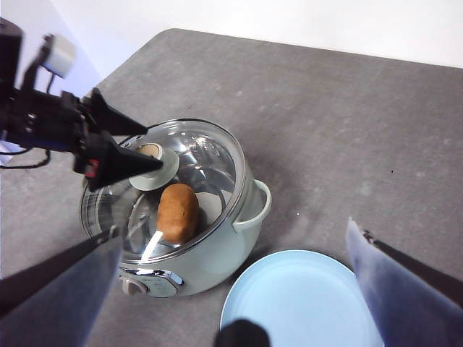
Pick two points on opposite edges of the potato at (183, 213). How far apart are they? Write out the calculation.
True size ≈ 6.8 cm
Edge pixels: (157, 213), (200, 213)
Size in the image = 200 − 157 = 43 px
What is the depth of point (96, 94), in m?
0.403
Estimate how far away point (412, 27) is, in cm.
63.7
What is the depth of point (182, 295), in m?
0.445
